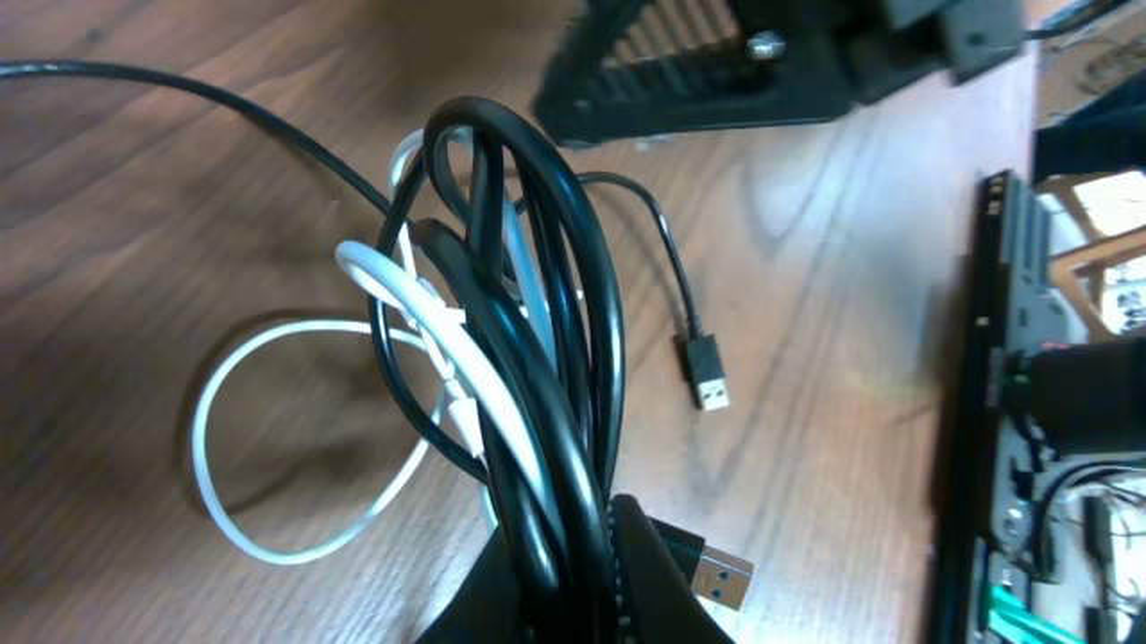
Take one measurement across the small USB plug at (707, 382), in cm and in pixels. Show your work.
Actual span ~ 3.4 cm
Opposite edges: (696, 336), (714, 408)
Span in the image = sqrt((714 - 696)**2 + (408 - 336)**2) = 74 px
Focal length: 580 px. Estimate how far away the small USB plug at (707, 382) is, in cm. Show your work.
Distance = focal length * actual span / span in the image = 580 * 3.4 / 74 = 26.6 cm
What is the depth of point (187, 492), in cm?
16.8
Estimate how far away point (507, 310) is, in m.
0.075
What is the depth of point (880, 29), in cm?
12.2
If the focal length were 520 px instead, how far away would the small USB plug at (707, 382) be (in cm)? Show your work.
Distance = focal length * actual span / span in the image = 520 * 3.4 / 74 = 23.9 cm
